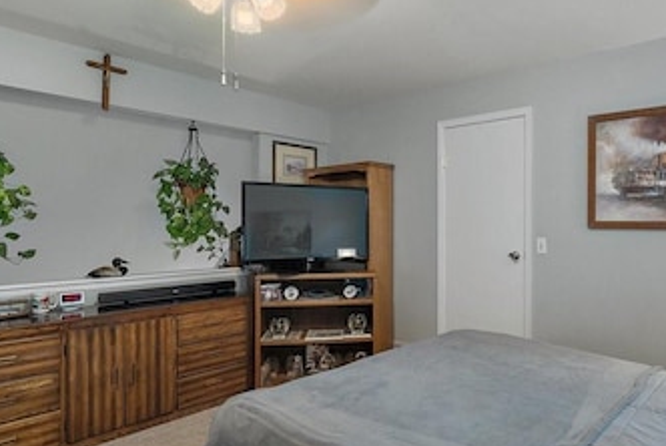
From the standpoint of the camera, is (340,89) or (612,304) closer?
(612,304)

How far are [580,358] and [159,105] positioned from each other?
318 cm

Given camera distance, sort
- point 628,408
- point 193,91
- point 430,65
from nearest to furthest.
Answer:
point 628,408 < point 430,65 < point 193,91

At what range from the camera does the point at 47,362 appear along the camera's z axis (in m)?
2.85

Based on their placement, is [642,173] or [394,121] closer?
[642,173]

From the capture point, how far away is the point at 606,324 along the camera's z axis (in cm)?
254

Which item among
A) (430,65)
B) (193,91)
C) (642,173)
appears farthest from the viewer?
(193,91)

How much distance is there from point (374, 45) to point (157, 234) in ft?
7.16

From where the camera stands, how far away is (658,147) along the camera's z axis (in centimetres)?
229

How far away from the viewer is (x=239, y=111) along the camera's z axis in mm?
3955

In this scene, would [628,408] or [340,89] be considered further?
[340,89]

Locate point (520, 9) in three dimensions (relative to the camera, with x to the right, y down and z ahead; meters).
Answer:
(0.98, -1.10, 2.19)

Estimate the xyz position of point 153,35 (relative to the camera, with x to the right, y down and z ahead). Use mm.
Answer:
(-949, -1079, 2982)

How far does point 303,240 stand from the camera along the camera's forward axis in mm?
3663

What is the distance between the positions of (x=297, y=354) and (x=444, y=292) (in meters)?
1.30

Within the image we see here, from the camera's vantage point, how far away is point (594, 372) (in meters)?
1.58

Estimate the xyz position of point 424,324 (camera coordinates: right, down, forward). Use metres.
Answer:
(0.80, 0.84, 3.70)

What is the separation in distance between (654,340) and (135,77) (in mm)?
3728

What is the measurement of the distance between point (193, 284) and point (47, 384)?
981mm

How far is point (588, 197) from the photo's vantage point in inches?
103

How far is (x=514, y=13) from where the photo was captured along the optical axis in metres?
2.24

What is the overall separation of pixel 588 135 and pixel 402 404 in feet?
7.11

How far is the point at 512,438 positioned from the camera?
117 cm
